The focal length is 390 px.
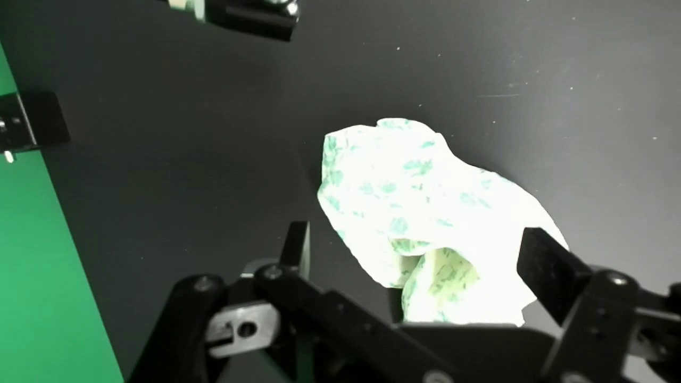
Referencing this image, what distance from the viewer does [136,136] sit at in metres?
0.350

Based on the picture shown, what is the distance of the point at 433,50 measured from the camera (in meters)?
0.292

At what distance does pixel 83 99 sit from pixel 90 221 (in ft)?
0.384

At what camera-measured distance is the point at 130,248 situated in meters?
0.381

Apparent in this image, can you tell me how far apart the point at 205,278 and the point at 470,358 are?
71mm

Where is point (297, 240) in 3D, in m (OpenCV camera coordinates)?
(-0.016, 0.017, 0.138)

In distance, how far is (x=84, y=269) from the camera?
1.303ft

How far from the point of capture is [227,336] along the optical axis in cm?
11.1

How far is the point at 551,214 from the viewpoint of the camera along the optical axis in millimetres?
307

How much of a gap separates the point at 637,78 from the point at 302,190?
0.855ft

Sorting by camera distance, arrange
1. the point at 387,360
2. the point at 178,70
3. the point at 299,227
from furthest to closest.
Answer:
1. the point at 178,70
2. the point at 299,227
3. the point at 387,360

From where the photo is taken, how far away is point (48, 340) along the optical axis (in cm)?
37.2

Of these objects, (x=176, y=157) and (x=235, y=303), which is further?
(x=176, y=157)

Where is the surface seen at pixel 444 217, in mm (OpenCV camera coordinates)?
(62, 15, 239)

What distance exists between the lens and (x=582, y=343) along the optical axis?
0.080 m

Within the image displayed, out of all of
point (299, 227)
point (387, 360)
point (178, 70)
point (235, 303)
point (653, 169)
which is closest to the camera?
point (387, 360)

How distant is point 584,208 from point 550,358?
0.887 feet

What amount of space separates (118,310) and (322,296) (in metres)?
0.392

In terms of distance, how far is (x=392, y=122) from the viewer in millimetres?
304

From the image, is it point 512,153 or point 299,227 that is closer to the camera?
point 299,227

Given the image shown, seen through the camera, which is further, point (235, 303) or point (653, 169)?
point (653, 169)

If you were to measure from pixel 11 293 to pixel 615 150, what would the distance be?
0.515m

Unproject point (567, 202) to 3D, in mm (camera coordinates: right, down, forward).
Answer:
(174, 7, 303)
